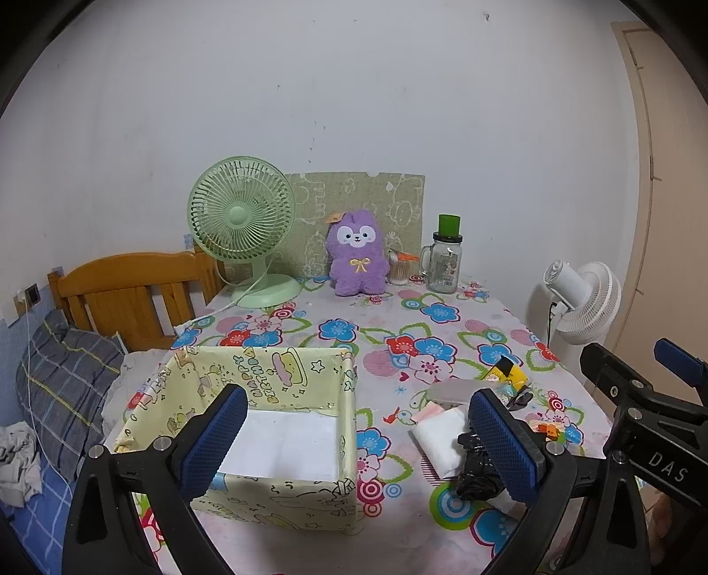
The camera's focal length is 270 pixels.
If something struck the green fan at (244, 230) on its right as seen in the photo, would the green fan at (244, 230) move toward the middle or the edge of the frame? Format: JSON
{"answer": "the edge"}
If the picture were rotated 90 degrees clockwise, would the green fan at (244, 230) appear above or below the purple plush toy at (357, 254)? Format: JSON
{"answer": "above"}
